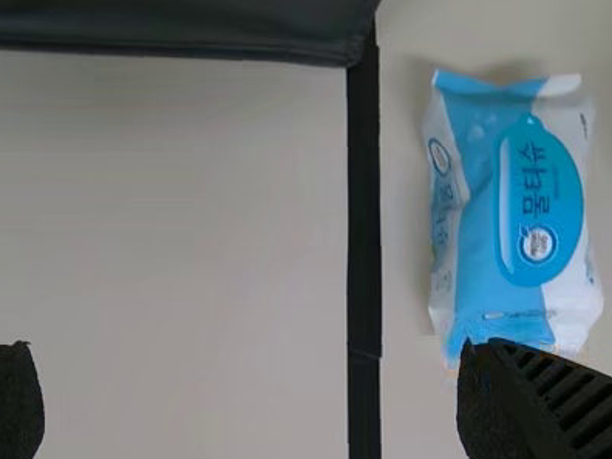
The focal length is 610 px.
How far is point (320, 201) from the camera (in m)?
0.339
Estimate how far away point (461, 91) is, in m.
0.315
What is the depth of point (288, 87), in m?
0.340
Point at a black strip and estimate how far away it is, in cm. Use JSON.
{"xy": [362, 76], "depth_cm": 34.7}
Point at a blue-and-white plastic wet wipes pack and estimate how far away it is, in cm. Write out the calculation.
Location: (506, 149)
Edges: (431, 219), (584, 214)
Size in pixels = sqrt((584 - 431)^2 + (219 - 214)^2) = 153 px
Real size ≈ 7.7 cm
Depth = focal length * real size / size in pixels = 610 * 7.7 / 153 = 30.7 cm
